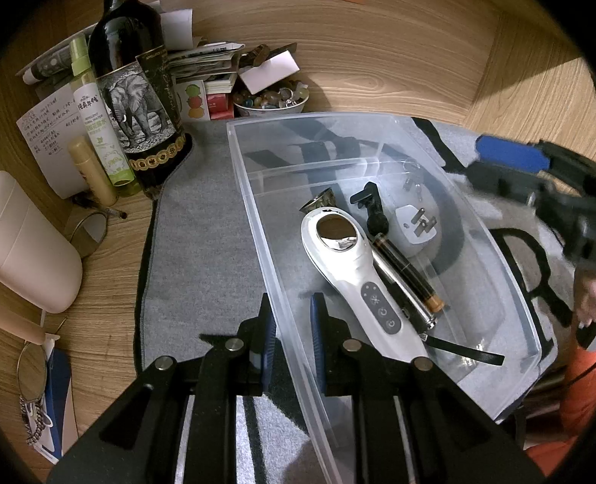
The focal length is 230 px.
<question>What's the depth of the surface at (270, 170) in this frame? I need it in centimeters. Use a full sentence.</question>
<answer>Along the camera's viewing axis, the surface at (270, 170) is 21.3 centimeters out.</answer>
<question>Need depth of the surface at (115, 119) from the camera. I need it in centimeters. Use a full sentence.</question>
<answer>The camera is separated from the surface at (115, 119) by 13.2 centimeters.</answer>
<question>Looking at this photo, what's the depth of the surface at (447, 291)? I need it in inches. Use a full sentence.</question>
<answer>Relative to the camera, the surface at (447, 291) sits at a depth of 7.0 inches.</answer>
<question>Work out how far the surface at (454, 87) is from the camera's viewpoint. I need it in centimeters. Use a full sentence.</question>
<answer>The estimated depth of the surface at (454, 87) from the camera is 32.9 centimeters.</answer>
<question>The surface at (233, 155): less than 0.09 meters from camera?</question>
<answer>no</answer>
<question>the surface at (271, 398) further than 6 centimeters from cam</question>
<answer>yes</answer>
